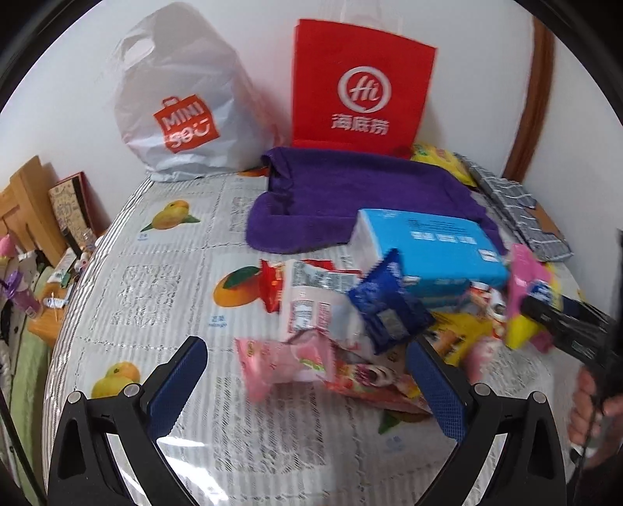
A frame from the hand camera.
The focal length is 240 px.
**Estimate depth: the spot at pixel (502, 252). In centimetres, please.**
About 28.9 cm

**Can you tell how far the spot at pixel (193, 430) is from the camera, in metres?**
About 0.129 m

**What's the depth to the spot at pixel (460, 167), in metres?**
About 0.429 m

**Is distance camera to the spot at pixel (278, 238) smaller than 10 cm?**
No

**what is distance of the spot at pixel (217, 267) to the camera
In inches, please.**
About 9.2 in

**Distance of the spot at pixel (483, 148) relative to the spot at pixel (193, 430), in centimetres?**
About 83.0 cm

